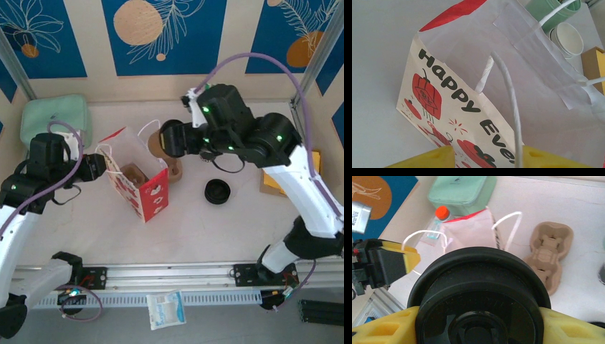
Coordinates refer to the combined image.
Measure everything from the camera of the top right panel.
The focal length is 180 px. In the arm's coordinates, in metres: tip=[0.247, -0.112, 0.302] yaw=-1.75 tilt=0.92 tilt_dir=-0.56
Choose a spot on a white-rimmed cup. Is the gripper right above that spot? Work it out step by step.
White-rimmed cup: at (568, 38)
Where the gripper would land: (416, 159)
Error right in the image ≈ 0.296 m
Error up in the image ≈ 0.266 m
Image right, in the arm's axes = (cos(yaw), sin(yaw)) = (cos(-1.75), sin(-1.75)) = (-0.178, -0.984)
Image up, in the arm's axes = (-sin(yaw), cos(yaw)) = (0.984, -0.178)
Move = error right × image right + error up × image up = 0.296 × (-0.178, -0.984) + 0.266 × (0.984, -0.178) = (0.209, -0.339) m
New position = tip + move = (0.247, -0.112) + (0.209, -0.339) = (0.456, -0.451) m
Distance to move = √(0.209² + (-0.339)²) = 0.398 m
Lined up (within 0.02 m)? 0.398 ≥ 0.02, so no
